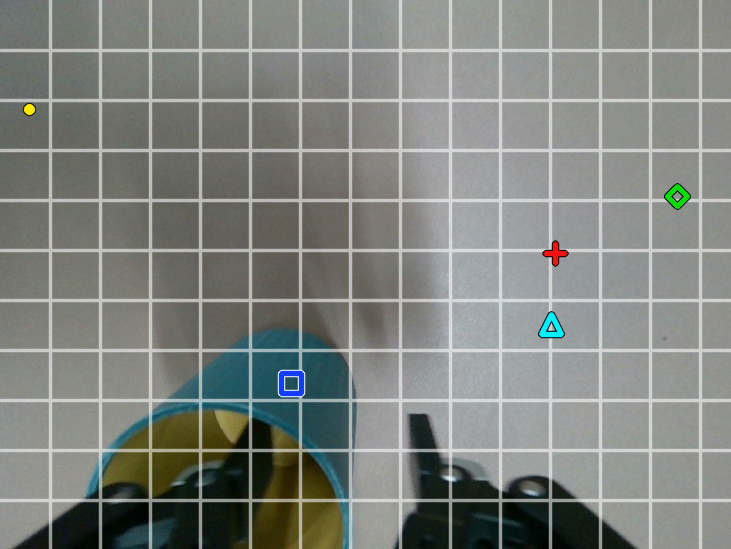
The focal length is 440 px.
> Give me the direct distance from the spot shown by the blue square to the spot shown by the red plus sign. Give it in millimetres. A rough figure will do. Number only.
139
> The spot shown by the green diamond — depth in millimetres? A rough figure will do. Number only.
206
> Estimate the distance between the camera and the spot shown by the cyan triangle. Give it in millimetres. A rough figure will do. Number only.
215
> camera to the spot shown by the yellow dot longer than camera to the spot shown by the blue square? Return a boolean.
true
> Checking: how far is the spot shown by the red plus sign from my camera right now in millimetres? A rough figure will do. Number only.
211
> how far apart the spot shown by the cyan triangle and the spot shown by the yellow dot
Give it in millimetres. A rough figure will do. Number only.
271
